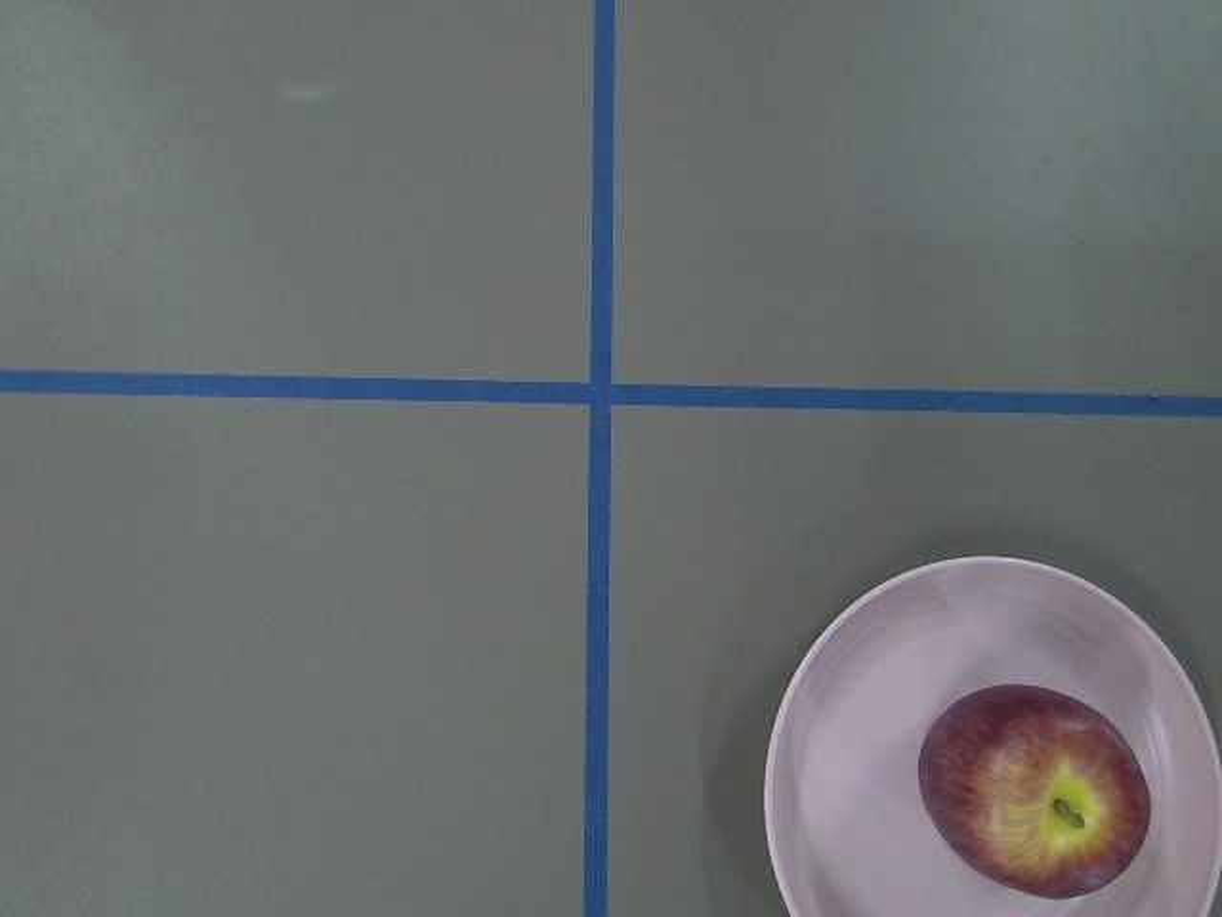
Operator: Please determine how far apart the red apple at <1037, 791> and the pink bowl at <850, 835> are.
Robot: about 8.9 cm
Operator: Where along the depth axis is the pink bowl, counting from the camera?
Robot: about 38.5 cm
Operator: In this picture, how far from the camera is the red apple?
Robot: about 32.7 cm
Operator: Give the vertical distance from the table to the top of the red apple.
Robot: about 7.6 cm
